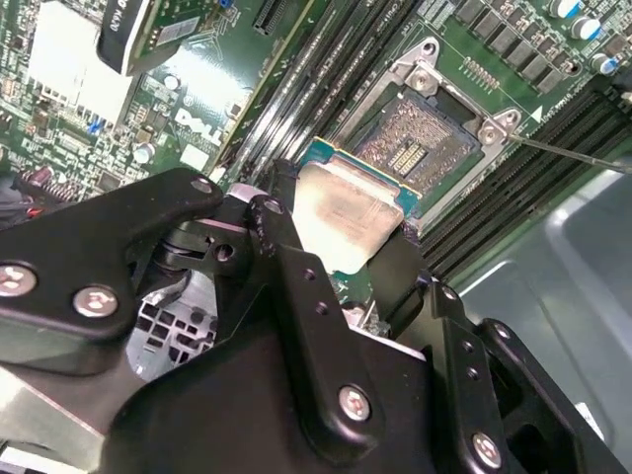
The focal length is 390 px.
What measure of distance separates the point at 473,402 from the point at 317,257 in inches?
1.75

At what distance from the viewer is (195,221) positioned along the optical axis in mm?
98

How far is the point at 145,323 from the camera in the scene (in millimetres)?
287

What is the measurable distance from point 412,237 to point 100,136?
177 millimetres

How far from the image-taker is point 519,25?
0.559 ft

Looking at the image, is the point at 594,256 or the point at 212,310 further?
the point at 212,310

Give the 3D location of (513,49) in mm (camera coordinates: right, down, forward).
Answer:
(89, -83, 173)

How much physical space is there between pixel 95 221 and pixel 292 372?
1.82 inches

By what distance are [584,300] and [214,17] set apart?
216 millimetres

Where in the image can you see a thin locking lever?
[578, 156]

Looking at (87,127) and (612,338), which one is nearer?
(612,338)

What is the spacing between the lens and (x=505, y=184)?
21.5cm

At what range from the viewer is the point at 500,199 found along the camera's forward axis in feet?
0.73

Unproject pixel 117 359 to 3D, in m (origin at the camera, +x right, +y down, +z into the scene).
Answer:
(-0.031, 0.020, 0.061)

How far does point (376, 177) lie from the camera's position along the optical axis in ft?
0.46

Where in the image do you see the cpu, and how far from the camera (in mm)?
(347, 212), 143 mm

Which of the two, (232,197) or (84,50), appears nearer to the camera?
(232,197)

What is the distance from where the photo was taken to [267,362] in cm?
6.9

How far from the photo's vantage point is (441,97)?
0.19 meters
